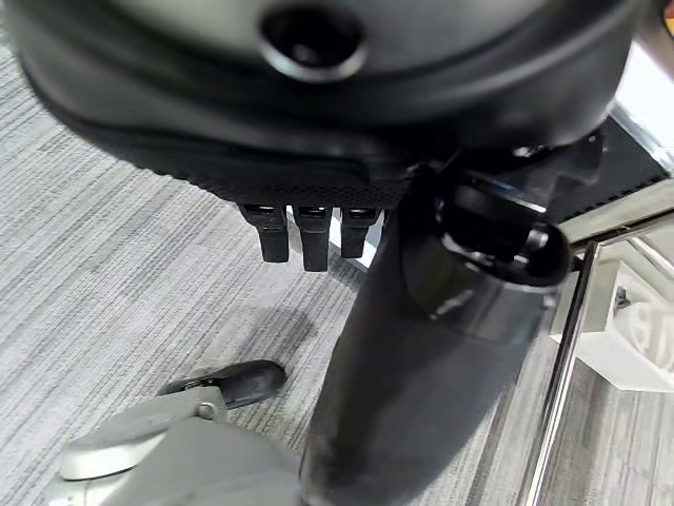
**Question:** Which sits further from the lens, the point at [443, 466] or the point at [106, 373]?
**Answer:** The point at [106, 373].

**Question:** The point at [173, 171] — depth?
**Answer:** About 6.7 cm.

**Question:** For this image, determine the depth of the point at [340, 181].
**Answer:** About 7.1 cm.

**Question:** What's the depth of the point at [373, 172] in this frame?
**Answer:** About 6.5 cm.

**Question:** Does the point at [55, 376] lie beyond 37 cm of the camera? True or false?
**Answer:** True.

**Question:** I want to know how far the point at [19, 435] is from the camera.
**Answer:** About 47.0 cm.

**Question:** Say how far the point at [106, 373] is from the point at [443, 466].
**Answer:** About 63.0 cm.

